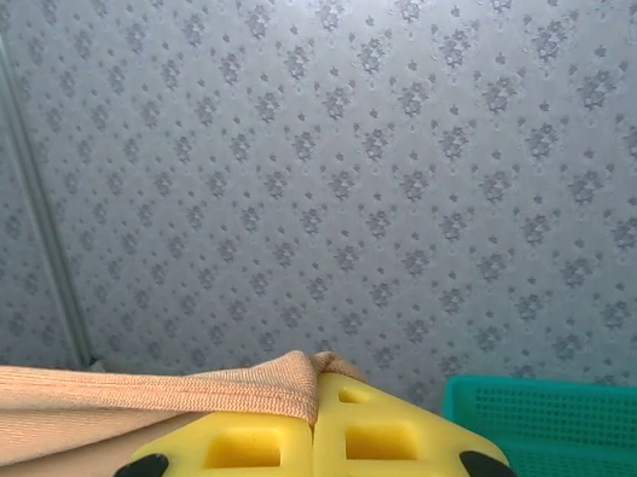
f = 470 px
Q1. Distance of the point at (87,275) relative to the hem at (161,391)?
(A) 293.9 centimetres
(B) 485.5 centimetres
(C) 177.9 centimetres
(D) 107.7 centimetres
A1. D

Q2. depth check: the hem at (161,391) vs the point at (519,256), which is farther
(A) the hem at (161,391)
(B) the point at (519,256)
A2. B

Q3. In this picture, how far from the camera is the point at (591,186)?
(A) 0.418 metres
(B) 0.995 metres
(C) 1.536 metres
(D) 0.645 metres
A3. D

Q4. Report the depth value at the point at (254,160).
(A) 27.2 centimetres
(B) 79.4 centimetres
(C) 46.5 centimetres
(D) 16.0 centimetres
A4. B

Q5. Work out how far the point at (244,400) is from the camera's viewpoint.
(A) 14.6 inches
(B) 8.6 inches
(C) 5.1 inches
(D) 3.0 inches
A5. D

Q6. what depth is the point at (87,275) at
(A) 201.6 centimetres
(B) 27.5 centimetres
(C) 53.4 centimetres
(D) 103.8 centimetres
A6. D

